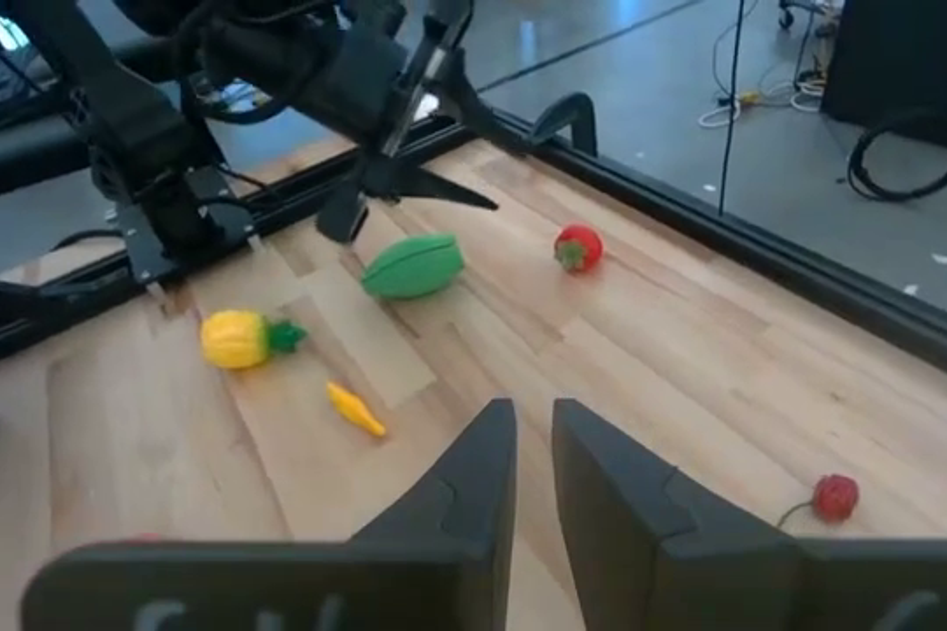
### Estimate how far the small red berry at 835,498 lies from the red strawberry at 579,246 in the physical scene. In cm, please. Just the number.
25.3

